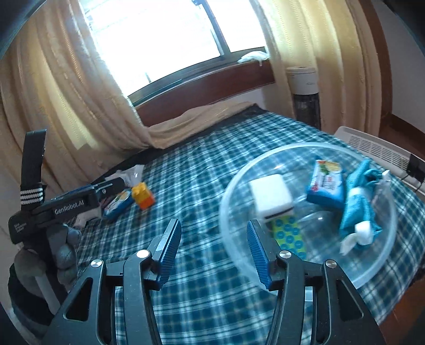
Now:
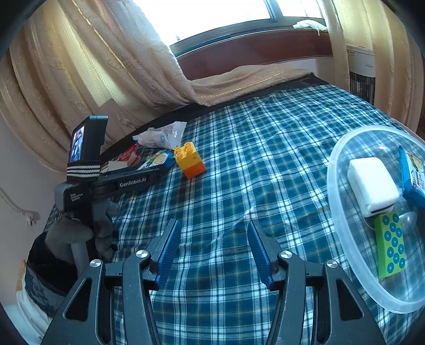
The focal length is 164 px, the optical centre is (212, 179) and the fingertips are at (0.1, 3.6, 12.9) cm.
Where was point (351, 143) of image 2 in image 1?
[264, 165]
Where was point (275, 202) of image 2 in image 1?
[194, 220]
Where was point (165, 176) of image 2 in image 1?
[129, 208]
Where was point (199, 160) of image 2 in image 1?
[149, 195]
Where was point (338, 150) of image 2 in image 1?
[238, 176]
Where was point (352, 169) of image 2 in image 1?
[251, 187]
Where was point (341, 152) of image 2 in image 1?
[247, 175]
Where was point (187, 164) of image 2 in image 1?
[141, 198]
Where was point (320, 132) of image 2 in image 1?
[241, 161]
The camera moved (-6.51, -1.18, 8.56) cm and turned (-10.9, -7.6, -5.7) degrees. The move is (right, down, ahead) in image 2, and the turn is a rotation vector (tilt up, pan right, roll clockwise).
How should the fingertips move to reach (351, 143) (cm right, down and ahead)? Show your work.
Match in image 1: (264, 165)
Lens distortion: too large to triangulate
Depth by eye ≈ 13.9 cm
Right of the camera ≈ 16.5 cm
Down from the camera ≈ -4.3 cm
From the fingertips = (right, down, depth) − fingertips = (16.5, -4.3, 13.9) − (0.1, 3.6, 12.9) = (16.4, -7.9, 1.0) cm
Would the fingertips close on that exact spot? no
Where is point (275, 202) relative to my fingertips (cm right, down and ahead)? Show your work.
Match in image 1: (194, 220)
Lens distortion: too large to triangulate
Depth by eye ≈ 16.6 cm
Right of the camera ≈ 6.7 cm
Down from the camera ≈ 2.4 cm
From the fingertips = (right, down, depth) − fingertips = (6.7, 2.4, 16.6) − (0.1, 3.6, 12.9) = (6.6, -1.2, 3.7) cm
Would the fingertips close on that exact spot? no
